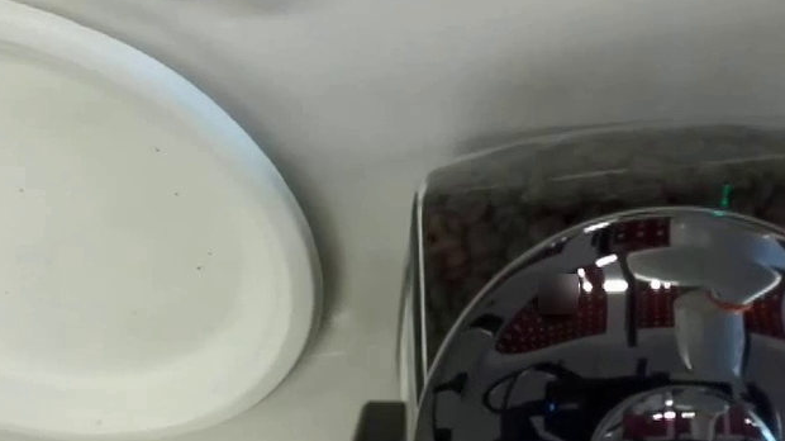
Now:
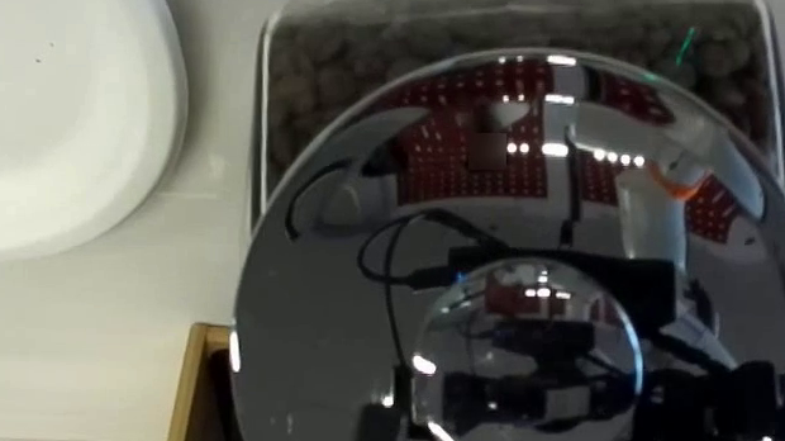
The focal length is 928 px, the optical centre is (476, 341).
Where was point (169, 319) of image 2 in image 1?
out of view
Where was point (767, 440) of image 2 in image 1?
moved
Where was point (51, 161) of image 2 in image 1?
[210, 347]
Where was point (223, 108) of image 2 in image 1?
[352, 288]
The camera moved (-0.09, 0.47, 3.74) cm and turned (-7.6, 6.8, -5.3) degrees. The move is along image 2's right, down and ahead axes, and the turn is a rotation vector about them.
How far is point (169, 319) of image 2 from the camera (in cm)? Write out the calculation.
Same point in image 1: out of view, so can't triangulate
Depth ≈ 44.2 cm
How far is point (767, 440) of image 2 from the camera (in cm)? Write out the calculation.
Same point in image 1: it moved, so can't triangulate
Depth ≈ 20.3 cm
